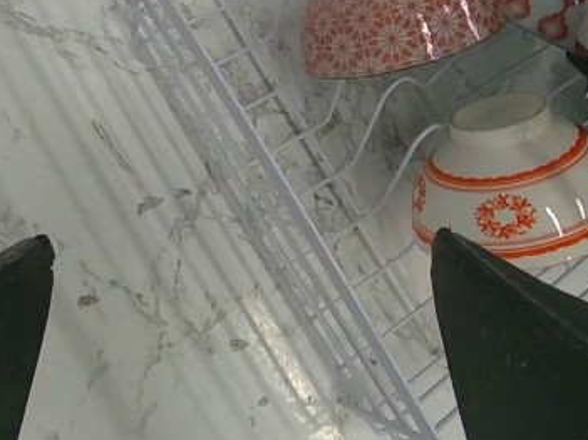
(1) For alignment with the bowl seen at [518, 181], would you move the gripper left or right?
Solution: right
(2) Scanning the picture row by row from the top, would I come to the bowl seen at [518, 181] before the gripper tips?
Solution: yes
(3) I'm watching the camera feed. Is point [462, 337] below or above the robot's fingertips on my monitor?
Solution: below
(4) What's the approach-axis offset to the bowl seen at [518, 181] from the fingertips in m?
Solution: ~0.110 m
